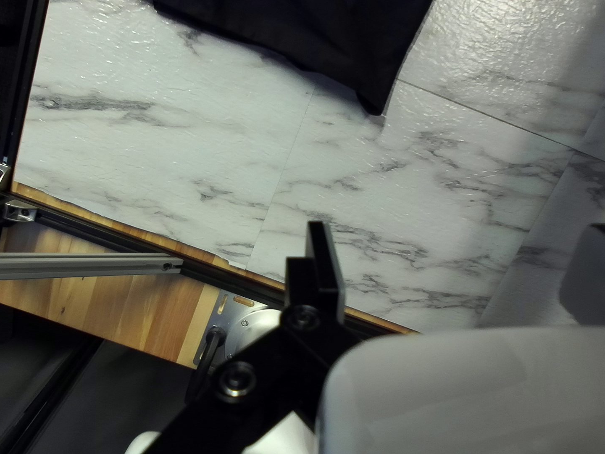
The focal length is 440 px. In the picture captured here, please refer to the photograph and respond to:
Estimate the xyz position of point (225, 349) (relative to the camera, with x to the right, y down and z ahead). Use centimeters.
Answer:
(-10.5, 16.5, 59.0)

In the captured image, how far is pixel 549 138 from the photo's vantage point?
0.54m

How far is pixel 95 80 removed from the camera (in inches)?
19.30

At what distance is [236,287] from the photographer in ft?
1.83

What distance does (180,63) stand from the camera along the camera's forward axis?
0.49 m

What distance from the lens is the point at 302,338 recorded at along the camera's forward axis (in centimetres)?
9.9

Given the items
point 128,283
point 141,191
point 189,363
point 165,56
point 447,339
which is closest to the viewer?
point 447,339

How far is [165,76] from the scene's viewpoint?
0.49m

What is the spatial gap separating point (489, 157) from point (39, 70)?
531 millimetres

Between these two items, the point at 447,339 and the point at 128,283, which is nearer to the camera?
the point at 447,339

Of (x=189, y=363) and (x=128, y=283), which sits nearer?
(x=128, y=283)

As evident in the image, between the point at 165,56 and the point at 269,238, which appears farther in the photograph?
the point at 269,238

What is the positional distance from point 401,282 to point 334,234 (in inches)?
4.29

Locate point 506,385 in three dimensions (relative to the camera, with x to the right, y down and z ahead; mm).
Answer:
(32, 25, 72)

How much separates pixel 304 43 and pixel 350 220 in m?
0.21

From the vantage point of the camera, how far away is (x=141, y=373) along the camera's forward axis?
103.6 cm

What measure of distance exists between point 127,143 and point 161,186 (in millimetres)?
64

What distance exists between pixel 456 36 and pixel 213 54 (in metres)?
0.27

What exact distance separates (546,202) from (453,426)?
1.846ft

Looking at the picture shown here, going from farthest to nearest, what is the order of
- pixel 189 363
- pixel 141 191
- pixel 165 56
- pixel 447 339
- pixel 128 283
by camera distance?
pixel 189 363 → pixel 128 283 → pixel 141 191 → pixel 165 56 → pixel 447 339

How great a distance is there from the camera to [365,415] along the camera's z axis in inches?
2.68

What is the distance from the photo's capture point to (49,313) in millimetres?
577

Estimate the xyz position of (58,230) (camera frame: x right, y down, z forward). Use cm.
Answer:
(-30.8, 0.4, 53.5)
